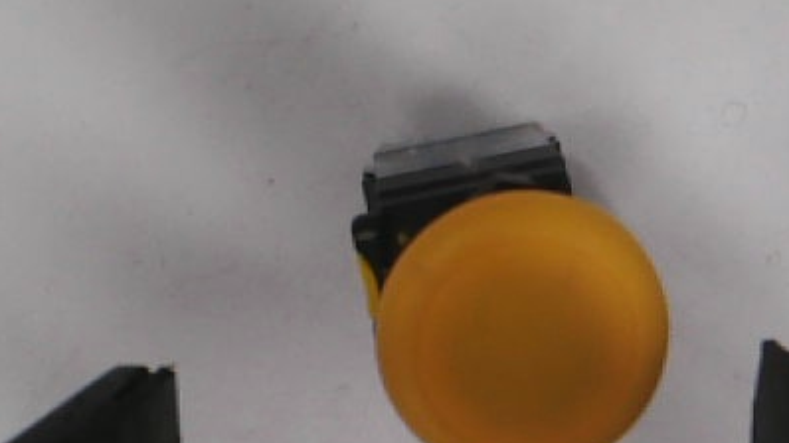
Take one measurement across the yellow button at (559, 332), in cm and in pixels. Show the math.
Actual size ≈ 3.8 cm
Edge pixels: (378, 332), (667, 332)
Apparent size = 667 - 378 = 289 px
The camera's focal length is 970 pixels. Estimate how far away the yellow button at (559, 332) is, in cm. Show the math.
Depth = focal length * actual size / apparent size = 970 * 3.8 / 289 = 12.8 cm
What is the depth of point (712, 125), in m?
0.200
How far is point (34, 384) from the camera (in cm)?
19.5
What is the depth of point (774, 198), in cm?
20.4
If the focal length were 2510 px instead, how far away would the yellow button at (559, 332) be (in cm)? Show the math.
Depth = focal length * actual size / apparent size = 2510 * 3.8 / 289 = 33.0 cm
